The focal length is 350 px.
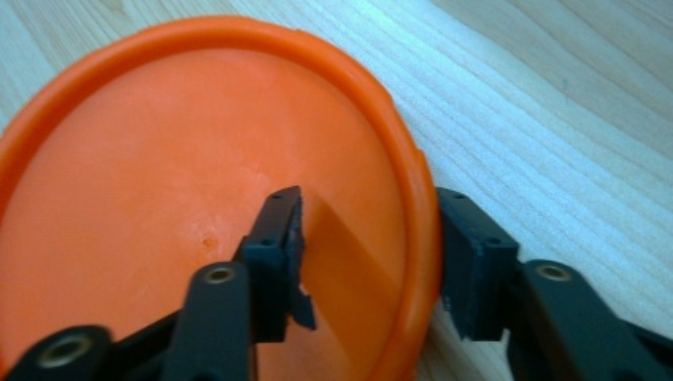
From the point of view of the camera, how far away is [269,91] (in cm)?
11.3

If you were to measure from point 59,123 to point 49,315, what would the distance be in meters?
0.067

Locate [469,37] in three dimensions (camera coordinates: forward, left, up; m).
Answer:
(0.128, -0.050, 0.057)

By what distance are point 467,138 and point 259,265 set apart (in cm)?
8.5

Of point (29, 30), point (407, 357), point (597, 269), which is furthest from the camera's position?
point (29, 30)

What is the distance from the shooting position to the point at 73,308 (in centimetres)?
10.0

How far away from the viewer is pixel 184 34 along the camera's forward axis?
0.117 m

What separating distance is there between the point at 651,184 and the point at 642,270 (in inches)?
1.06

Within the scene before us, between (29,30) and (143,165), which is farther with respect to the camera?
(29,30)

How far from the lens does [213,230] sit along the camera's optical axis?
0.332 ft

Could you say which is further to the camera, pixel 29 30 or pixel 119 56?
pixel 29 30

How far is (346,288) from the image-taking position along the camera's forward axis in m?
0.092

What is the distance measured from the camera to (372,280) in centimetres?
9.1

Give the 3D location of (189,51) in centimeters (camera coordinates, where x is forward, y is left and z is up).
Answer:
(12.3, 5.2, 5.0)

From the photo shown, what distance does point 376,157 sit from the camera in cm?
9.9

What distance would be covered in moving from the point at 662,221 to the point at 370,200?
0.293 feet

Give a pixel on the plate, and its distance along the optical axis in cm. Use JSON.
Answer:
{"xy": [161, 181], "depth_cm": 11.0}

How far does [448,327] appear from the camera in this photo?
0.345 ft
